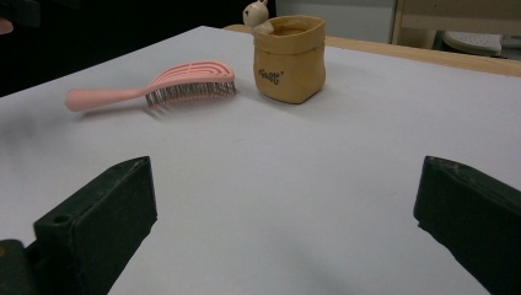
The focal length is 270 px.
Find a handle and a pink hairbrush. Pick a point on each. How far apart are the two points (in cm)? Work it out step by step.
Handle: at (84, 100), depth ~ 34.2 cm
Pink hairbrush: at (199, 79), depth ~ 32.7 cm
Offset across the image ~ 15.5 cm
Depth offset = 34.2 - 32.7 = 1.5 cm
Straight-line distance = sqrt(offset across the image**2 + depth offset**2) = sqrt(15.5**2 + 1.5**2) = 15.6 cm
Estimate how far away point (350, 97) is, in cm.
29.9
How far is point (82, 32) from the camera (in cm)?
109.9
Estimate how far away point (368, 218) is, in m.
0.177
